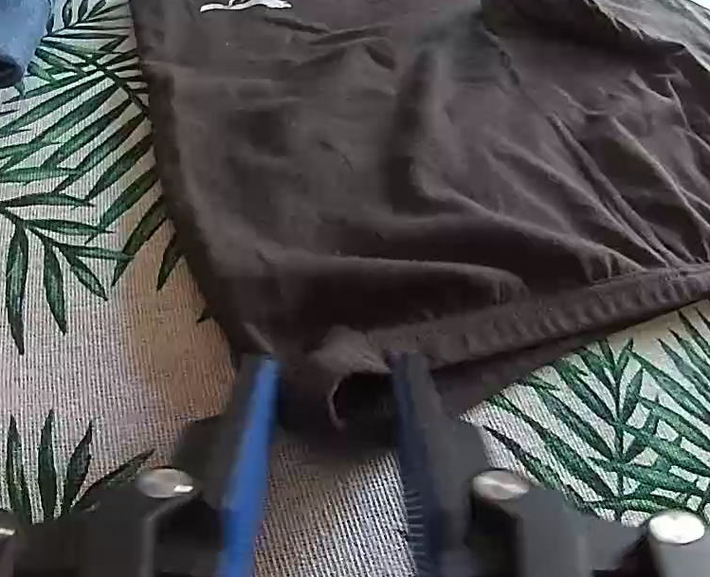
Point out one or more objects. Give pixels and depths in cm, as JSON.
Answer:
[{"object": "black pants", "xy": [442, 127], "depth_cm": 18.5}]

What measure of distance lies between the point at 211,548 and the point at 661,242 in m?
0.167

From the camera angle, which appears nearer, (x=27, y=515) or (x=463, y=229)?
(x=27, y=515)

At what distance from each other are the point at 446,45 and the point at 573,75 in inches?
2.25

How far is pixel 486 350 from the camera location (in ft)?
0.455

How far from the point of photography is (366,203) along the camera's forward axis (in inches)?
6.27

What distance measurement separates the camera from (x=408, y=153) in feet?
0.573

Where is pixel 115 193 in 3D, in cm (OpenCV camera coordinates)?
(-6.8, -2.6, 15.6)

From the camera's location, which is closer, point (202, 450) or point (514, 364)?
point (202, 450)

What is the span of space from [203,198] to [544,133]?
0.394 feet

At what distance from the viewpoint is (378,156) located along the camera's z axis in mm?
173

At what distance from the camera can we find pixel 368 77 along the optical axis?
7.79 inches

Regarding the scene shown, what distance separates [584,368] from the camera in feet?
0.481

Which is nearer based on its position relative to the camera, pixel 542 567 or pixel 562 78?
pixel 542 567

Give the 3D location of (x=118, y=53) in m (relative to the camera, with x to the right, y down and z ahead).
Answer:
(-0.089, -0.087, 0.196)

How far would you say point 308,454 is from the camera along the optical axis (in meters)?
0.122

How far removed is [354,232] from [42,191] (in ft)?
0.298

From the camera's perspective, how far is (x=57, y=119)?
0.170 meters
